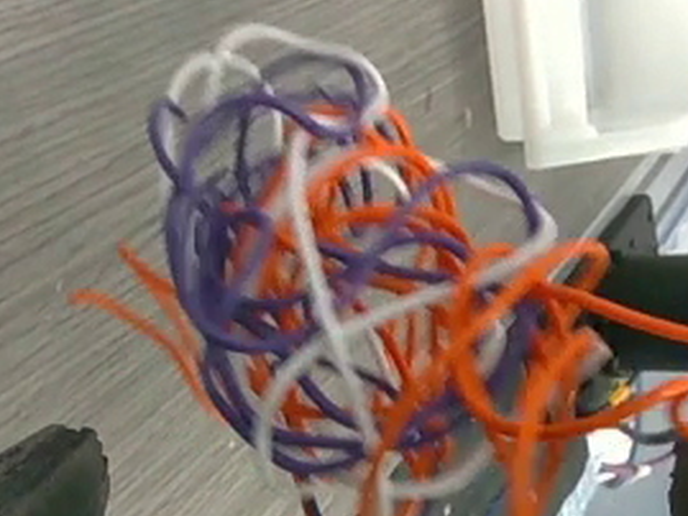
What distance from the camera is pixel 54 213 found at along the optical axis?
236mm

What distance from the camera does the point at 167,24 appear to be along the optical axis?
27.0 centimetres

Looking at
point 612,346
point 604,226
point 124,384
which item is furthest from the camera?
point 604,226

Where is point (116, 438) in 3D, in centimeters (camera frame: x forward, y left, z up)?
(24.8, 5.6, -4.4)

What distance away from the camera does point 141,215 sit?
0.259 m

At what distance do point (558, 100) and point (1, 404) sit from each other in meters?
0.261

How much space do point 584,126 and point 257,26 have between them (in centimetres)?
16.7

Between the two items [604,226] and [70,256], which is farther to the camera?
[604,226]

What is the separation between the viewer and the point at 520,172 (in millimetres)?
460

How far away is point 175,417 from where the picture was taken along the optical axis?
10.46 inches

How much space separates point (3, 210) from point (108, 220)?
31 millimetres

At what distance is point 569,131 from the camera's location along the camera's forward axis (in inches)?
15.91

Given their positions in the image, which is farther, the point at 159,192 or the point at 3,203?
the point at 159,192

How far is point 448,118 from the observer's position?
0.403 meters

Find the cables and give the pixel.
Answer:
[356,323]

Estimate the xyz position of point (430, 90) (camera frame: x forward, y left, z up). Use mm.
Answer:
(391, -34, 64)

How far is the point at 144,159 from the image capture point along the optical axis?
261 millimetres

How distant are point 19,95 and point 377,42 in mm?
159
